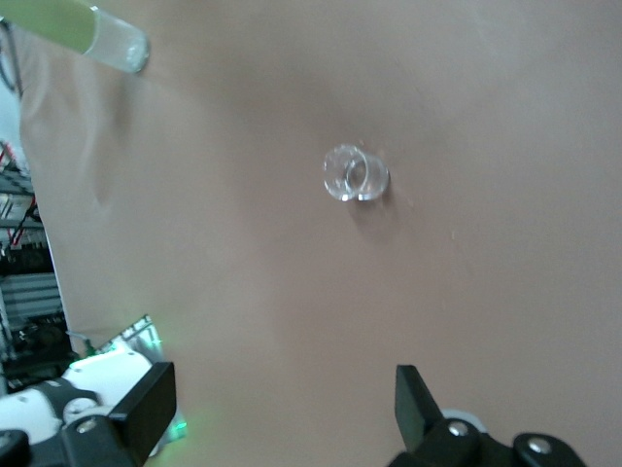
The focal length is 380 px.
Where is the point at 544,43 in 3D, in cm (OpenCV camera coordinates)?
(19.4, -16.1, 31.3)

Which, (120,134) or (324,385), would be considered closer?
(324,385)

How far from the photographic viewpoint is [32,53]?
859 millimetres

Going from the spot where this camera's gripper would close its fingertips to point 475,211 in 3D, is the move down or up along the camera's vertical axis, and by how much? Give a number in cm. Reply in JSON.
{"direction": "up", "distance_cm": 8.1}

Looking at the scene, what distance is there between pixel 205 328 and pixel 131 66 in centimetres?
44.3

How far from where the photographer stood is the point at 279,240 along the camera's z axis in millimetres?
467

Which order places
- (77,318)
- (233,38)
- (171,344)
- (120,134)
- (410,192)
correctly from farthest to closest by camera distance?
(77,318)
(120,134)
(171,344)
(233,38)
(410,192)

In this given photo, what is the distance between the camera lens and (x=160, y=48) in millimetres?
601

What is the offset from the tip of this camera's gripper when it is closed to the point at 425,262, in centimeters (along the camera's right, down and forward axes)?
(12.0, -3.3, 20.4)

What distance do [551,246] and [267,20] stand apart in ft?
1.372

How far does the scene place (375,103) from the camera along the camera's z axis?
39.6 cm

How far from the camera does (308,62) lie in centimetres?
44.4

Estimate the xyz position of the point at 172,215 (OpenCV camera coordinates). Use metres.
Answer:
(-0.219, -0.031, 0.582)

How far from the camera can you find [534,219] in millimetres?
317

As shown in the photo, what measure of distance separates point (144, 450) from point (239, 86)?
472 mm

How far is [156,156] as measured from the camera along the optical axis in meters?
0.605

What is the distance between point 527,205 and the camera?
320 millimetres

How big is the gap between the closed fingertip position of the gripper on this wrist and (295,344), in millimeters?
297

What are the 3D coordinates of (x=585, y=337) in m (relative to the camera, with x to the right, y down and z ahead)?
(0.217, 0.081, 0.297)

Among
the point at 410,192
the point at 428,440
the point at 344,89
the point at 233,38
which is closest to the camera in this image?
the point at 428,440

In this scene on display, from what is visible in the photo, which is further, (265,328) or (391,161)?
(265,328)

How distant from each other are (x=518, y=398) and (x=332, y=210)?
25.1cm

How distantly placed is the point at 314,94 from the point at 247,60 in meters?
0.126

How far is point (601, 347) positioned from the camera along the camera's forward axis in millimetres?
291

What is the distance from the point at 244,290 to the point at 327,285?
0.421 ft

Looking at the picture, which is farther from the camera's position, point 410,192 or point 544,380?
point 410,192

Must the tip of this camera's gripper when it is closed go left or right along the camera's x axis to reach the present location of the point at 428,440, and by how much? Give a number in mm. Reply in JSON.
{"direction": "right", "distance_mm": 42}
